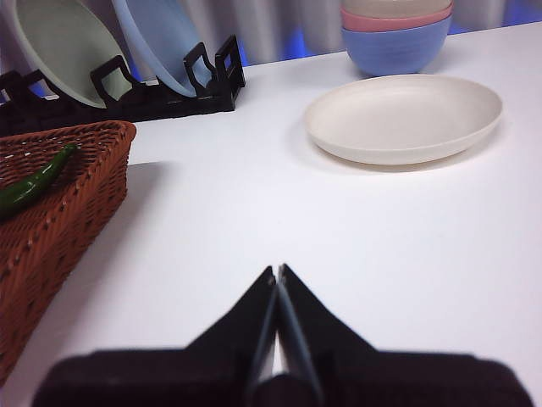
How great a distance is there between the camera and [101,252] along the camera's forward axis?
0.33 metres

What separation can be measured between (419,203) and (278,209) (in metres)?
0.12

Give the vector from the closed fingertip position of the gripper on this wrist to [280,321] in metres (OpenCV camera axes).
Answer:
(0.000, 0.006, -0.010)

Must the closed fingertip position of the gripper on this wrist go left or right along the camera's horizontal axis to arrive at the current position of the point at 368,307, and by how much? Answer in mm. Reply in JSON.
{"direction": "right", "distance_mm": 56}

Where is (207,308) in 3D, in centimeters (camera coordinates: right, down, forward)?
(-4.8, 7.2, 25.9)

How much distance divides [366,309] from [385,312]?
0.46 inches

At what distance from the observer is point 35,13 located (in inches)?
21.22

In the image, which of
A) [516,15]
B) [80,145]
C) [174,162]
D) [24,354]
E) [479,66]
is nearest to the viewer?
[24,354]

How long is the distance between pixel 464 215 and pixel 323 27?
54.6cm

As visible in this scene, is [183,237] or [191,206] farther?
[191,206]

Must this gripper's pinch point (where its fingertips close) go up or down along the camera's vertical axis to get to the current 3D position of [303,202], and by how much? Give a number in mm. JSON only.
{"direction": "up", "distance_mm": 30}

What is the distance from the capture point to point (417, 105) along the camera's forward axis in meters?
0.45

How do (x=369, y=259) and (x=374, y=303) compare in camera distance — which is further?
(x=369, y=259)

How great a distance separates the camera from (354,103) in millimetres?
479

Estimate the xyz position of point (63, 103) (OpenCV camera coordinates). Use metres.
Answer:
(-0.363, -0.167, 0.651)

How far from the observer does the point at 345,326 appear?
3.56 inches

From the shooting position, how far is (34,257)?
234 millimetres

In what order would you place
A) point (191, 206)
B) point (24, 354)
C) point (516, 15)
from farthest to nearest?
point (516, 15), point (191, 206), point (24, 354)

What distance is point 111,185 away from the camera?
1.155 feet

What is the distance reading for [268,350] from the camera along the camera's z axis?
102 millimetres

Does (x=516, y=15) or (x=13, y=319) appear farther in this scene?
(x=516, y=15)

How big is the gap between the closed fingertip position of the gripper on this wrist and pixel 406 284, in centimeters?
15.2

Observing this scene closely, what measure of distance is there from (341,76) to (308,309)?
56.9 cm

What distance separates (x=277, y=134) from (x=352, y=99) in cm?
10.5

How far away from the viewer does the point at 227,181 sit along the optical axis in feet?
1.30

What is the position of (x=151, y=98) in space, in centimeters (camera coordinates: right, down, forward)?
(-20.5, -16.7, 61.9)

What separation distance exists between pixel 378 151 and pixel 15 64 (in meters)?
0.80
